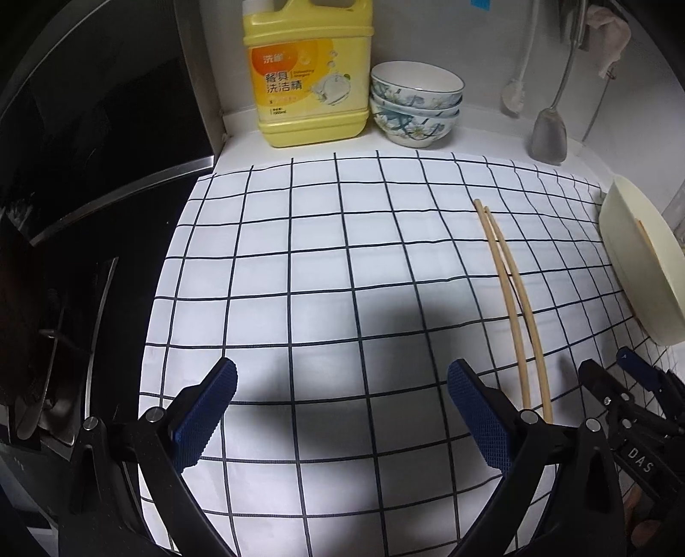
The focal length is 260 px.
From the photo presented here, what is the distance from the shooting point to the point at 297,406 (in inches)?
5.92

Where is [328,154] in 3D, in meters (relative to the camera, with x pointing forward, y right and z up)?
(0.263, -0.016, 0.145)

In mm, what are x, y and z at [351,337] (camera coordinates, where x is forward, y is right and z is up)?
(174, 6, -34)

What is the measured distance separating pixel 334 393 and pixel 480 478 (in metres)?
0.12

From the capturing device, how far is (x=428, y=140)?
27.8cm

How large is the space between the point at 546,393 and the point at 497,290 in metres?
0.10

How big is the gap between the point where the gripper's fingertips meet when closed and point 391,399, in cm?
5.3

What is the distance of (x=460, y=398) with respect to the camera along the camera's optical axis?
0.09m

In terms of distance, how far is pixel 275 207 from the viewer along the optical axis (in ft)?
0.76

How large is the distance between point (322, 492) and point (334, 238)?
0.622 ft

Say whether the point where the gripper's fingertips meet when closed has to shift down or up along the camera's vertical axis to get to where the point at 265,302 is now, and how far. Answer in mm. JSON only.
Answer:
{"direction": "up", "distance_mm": 23}

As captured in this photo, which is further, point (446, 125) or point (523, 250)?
point (446, 125)

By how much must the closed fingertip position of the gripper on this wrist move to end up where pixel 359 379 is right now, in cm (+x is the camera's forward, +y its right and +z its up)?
(3.0, 1.1, -2.4)

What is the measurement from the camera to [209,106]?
251 mm

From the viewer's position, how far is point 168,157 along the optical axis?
266 millimetres

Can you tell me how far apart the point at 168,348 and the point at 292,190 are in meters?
0.18

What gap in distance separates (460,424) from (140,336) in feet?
0.84

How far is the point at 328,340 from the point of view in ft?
0.57

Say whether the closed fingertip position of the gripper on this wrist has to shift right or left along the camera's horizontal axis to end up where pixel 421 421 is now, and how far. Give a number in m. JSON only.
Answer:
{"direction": "right", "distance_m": 0.050}

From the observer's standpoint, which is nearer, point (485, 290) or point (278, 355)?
point (278, 355)

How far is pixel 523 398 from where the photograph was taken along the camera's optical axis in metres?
0.15

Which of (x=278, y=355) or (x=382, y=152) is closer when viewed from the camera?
(x=278, y=355)

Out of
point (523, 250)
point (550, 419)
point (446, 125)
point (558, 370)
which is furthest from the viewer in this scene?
point (446, 125)

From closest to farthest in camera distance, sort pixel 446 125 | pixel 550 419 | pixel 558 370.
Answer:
pixel 550 419
pixel 558 370
pixel 446 125

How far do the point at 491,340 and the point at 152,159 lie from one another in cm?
43.9

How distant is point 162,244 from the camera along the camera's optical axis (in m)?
0.22

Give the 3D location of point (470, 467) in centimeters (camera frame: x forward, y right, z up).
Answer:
(12.5, 8.3, -11.7)
